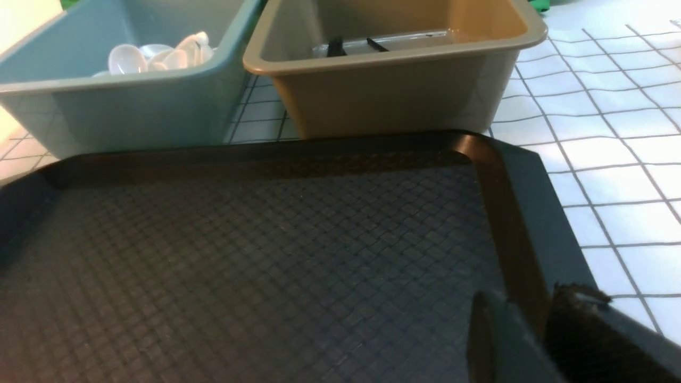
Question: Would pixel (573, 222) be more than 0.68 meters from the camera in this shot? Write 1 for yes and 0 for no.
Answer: 0

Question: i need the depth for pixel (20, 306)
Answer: roughly 0.324 meters

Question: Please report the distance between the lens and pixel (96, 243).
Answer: roughly 0.364 meters

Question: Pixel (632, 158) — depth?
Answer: roughly 0.375 meters

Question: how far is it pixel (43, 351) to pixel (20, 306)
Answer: roughly 0.052 meters

